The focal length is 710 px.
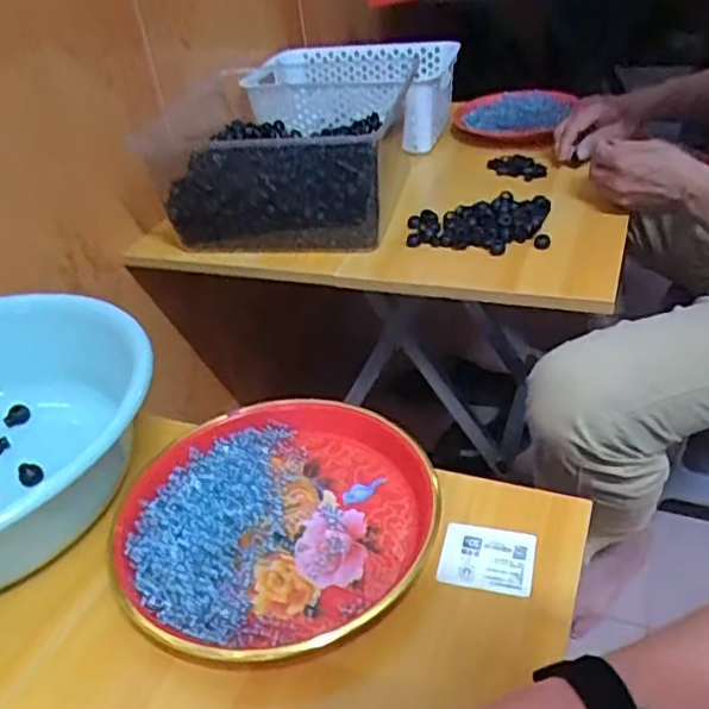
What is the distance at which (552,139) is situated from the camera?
2.946 feet

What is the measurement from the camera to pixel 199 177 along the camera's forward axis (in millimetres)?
815

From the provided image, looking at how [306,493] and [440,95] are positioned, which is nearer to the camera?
[306,493]

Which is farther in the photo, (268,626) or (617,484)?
(617,484)

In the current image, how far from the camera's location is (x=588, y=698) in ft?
1.03

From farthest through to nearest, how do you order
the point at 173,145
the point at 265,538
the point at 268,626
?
the point at 173,145 > the point at 265,538 > the point at 268,626

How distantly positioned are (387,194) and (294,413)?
35.6cm

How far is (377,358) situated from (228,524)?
615mm

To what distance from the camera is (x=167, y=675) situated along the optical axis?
43.2cm

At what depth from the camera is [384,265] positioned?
2.592 feet

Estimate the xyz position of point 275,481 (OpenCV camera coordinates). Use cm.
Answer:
(-5.8, 9.3, 52.6)

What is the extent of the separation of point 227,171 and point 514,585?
1.778 ft

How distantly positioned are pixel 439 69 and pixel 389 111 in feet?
0.28

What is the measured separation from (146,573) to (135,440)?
0.14 metres

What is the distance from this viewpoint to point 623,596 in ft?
3.10

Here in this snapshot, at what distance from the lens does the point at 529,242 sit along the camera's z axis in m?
0.78

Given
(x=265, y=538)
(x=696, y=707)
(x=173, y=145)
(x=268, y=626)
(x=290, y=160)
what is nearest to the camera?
(x=696, y=707)

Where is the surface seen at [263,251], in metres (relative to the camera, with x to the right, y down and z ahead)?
(-0.104, -0.118, 0.818)

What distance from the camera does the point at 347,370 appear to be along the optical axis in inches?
43.88

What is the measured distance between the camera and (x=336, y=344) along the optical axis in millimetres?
1073

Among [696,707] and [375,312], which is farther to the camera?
[375,312]

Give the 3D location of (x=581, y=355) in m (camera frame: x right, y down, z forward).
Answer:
(0.208, 0.001, 0.656)

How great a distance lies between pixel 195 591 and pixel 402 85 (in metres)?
0.69
